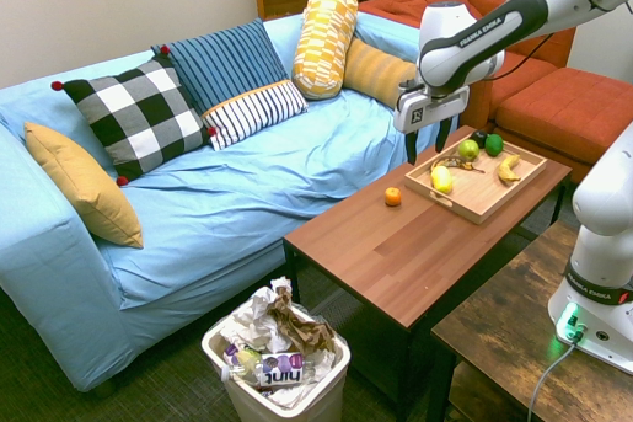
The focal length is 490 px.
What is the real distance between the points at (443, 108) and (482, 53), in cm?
27.8
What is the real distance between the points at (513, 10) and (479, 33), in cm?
6.4
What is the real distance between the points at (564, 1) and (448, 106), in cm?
39.1
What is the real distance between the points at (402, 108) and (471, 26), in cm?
24.9
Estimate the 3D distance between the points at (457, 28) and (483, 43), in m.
0.15
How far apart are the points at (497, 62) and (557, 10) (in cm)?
19.6
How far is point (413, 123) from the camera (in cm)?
103.0
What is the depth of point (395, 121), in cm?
102.5
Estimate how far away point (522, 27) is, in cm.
74.9
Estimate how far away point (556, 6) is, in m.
0.73
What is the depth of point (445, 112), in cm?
108.5
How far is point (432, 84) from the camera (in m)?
0.88
